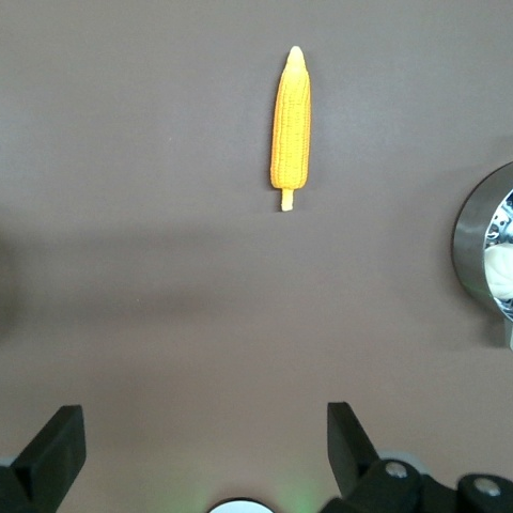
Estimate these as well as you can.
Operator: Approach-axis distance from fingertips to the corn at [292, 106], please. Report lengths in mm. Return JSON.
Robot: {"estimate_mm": 387}
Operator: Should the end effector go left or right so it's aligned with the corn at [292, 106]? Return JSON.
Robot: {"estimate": "right"}
